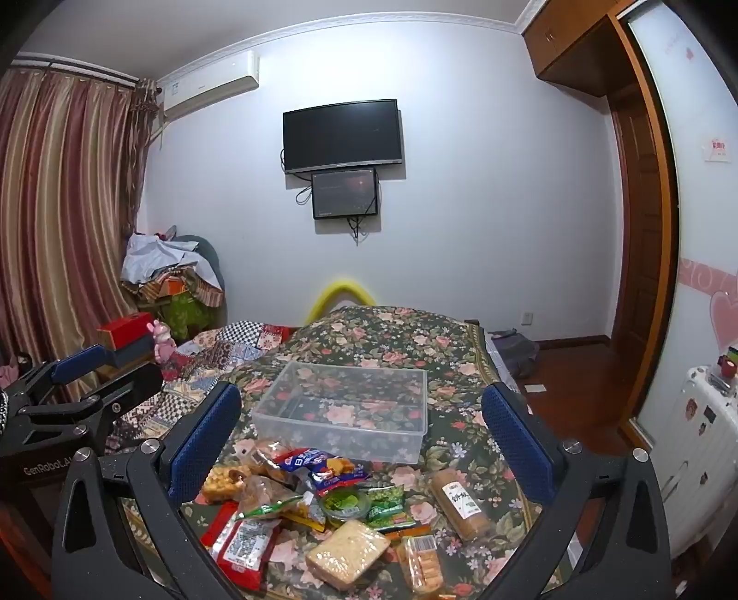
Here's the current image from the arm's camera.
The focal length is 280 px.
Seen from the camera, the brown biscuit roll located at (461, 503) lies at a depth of 26cm.
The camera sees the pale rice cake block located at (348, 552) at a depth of 20cm.
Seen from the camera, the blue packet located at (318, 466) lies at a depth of 29cm.
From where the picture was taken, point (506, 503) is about 27cm away.
